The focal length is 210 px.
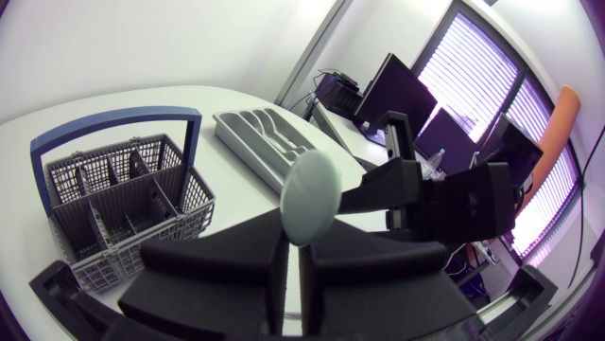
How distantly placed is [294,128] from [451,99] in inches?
83.66

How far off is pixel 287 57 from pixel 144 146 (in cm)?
111.7

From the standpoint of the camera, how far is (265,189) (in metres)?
0.51

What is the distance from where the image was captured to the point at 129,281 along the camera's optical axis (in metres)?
0.20

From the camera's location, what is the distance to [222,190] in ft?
1.44

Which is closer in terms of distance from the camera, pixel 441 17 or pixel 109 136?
pixel 109 136

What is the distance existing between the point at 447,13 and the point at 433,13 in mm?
229

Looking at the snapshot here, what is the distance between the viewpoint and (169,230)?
0.691 ft

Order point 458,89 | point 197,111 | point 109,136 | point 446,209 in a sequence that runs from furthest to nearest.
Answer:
point 458,89
point 109,136
point 197,111
point 446,209

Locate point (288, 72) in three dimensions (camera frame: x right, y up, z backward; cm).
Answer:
(-3.2, 54.8, -136.1)

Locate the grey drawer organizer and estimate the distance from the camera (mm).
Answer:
[265, 142], 584 mm

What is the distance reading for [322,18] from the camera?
3.811ft

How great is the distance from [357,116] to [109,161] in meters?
1.24

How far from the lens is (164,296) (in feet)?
0.10

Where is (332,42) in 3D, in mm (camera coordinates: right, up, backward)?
(322, 935, -1594)

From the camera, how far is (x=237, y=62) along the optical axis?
2.925ft

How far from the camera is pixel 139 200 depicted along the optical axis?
0.24 metres

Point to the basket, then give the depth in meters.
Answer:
(124, 198), 0.208 meters

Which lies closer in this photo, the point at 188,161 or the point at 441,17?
the point at 188,161
